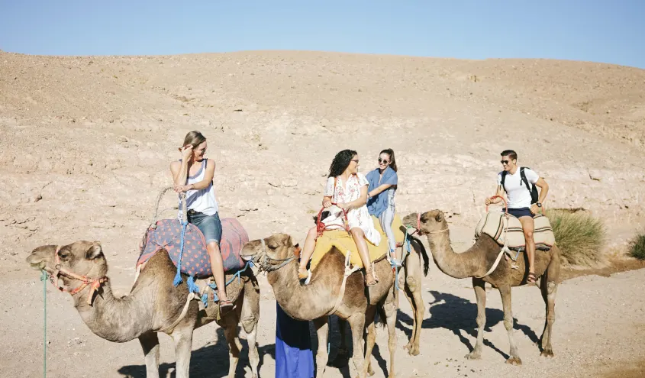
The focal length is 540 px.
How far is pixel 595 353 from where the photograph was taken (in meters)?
8.39

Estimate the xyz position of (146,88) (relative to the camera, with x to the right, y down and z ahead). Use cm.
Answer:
(-721, -409, 2214)

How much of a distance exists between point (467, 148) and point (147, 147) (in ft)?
35.7

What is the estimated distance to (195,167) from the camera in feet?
19.5

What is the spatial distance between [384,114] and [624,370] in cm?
1531

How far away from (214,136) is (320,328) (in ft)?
42.6

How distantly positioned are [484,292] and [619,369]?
7.07 ft

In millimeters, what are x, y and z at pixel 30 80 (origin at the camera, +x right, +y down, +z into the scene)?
(-9797, -3632, 18156)

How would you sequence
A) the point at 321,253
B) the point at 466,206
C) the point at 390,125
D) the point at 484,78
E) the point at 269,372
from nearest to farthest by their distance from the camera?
the point at 321,253, the point at 269,372, the point at 466,206, the point at 390,125, the point at 484,78

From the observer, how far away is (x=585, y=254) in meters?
14.3

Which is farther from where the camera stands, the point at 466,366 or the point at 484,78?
the point at 484,78

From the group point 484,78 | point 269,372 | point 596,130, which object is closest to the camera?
point 269,372

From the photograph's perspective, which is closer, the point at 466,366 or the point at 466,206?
the point at 466,366

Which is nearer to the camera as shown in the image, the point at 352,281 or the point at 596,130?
the point at 352,281

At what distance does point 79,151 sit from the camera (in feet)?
47.3

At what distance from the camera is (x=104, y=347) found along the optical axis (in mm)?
8234

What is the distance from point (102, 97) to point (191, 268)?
14873mm

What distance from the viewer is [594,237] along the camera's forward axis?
14.5 meters

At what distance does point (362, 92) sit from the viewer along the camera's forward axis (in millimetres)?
24656

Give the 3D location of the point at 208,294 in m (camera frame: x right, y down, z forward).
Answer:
(-1.25, 1.15, 5.91)

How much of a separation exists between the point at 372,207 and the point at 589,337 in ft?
14.7

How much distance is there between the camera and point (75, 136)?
50.6ft

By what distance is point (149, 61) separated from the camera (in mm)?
27094
